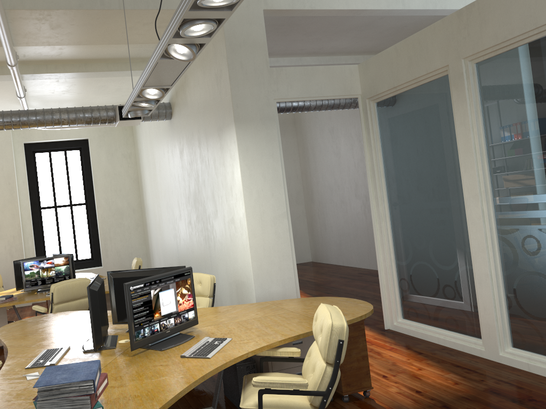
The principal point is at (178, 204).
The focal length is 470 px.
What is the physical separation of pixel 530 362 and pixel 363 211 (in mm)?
6906

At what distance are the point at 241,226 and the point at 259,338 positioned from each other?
7.47 ft

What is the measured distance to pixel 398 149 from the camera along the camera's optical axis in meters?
5.65

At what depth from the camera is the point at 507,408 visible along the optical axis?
3609mm

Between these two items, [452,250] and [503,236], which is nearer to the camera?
[503,236]

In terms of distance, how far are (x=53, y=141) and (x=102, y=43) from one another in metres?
6.14

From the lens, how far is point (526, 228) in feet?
13.8

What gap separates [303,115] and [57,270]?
8.31 m

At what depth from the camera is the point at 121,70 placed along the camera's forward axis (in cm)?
804

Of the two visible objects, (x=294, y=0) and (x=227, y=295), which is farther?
(x=227, y=295)

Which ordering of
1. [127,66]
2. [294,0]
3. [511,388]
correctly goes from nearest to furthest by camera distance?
[511,388] → [294,0] → [127,66]

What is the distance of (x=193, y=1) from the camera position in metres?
2.53

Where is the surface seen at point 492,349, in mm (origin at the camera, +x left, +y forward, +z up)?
(-3042, 4582, -1403)

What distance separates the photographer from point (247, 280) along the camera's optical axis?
5.76 m

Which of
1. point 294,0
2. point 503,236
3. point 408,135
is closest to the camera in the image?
point 503,236

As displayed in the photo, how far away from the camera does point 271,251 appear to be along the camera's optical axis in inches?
223

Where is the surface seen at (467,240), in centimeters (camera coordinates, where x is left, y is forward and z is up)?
(-295, 482, -37)

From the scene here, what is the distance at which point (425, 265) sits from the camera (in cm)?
542

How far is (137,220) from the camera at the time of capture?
12.3 meters

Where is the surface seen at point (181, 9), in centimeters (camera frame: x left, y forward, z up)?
(-2, 271, 111)

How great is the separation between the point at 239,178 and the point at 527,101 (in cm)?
283

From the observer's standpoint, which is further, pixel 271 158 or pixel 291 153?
pixel 291 153

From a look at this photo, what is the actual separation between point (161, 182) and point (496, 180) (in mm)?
6248
